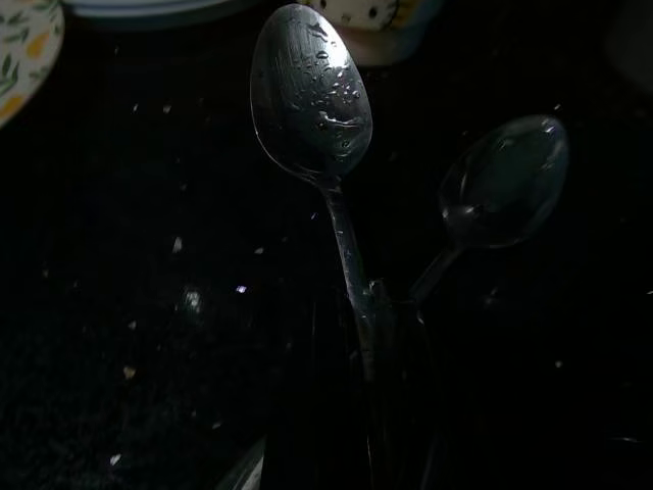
<question>how far apart the surface at column 215, row 341 and the surface at column 169, row 292
I need it in mm. Roughly is fine.</question>
<answer>Best guess: 27 mm.</answer>
<question>How far away from the viewer does the surface at column 169, row 292 sit, in mm? Roughly is fine.</question>
<answer>It's about 155 mm away.</answer>
<question>Length of the straight line joining the surface at column 161, row 468 and the surface at column 122, row 97, in mm? Roughly is fine.</question>
<answer>I get 167 mm.</answer>
